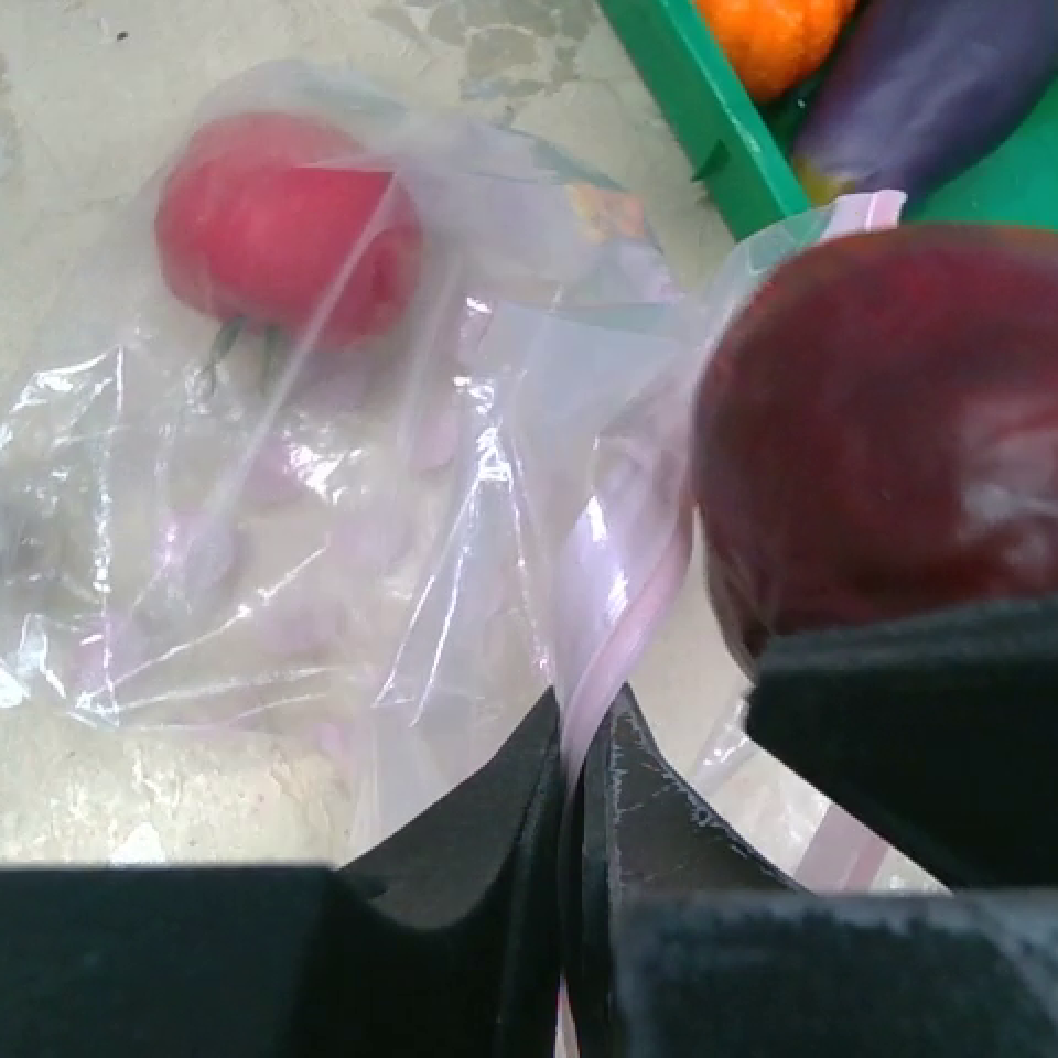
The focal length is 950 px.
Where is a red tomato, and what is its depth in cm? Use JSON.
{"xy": [272, 210], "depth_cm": 27.2}
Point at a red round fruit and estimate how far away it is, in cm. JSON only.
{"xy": [992, 428], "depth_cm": 9.2}
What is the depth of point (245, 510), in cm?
31.8
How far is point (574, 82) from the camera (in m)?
0.373
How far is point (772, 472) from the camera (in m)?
0.107
